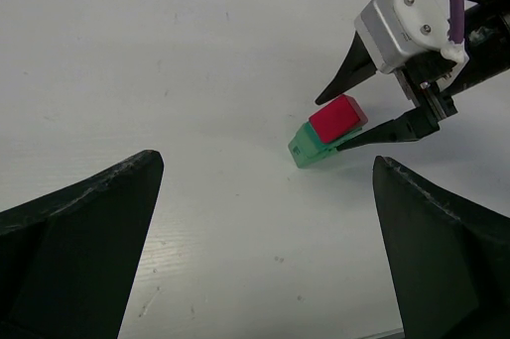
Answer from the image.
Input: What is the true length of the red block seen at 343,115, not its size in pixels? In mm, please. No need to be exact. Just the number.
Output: 46
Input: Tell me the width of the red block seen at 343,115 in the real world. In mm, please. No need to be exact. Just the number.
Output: 31
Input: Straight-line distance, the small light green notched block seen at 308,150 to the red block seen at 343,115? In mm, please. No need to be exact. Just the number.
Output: 61
